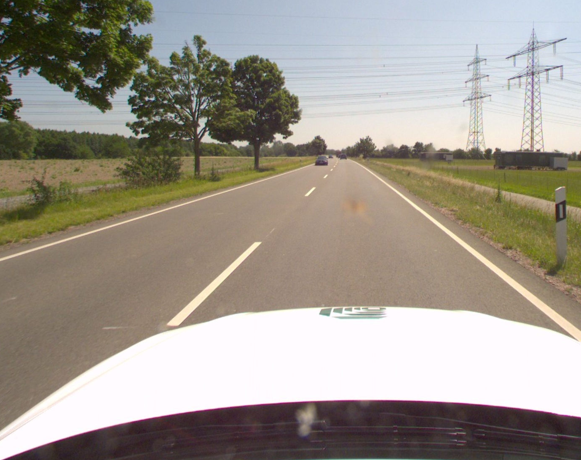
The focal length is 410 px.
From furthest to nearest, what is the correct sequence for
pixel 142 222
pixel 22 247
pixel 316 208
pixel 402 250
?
pixel 316 208
pixel 142 222
pixel 22 247
pixel 402 250

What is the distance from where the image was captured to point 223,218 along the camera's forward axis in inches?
405

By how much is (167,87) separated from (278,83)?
18.9m

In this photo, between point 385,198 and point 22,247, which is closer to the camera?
point 22,247

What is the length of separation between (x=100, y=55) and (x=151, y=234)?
19.6 feet

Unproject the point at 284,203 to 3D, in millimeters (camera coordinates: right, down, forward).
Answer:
(-142, -866, 13171)

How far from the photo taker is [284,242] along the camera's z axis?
289 inches

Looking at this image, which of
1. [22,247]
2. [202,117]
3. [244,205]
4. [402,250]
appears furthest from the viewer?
[202,117]

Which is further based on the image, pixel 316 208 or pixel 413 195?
pixel 413 195

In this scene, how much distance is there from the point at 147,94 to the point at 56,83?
953 centimetres

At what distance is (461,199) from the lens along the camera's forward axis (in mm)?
13355

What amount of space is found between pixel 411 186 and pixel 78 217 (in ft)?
42.1

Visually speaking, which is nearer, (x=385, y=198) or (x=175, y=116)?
(x=385, y=198)

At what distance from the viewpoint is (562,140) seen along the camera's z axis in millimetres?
5074

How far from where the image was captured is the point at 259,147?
4038 centimetres

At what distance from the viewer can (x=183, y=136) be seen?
25.3m

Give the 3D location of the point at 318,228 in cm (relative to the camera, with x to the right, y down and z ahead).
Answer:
(60, -4, 851)

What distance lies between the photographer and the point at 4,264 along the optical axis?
6676 millimetres

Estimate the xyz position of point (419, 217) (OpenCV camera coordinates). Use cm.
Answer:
(309, -28, 949)

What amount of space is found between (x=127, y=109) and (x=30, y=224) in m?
13.8

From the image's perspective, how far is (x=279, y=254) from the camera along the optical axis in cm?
646

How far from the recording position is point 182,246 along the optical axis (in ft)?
24.3

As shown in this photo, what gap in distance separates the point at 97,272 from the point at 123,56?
8061 mm
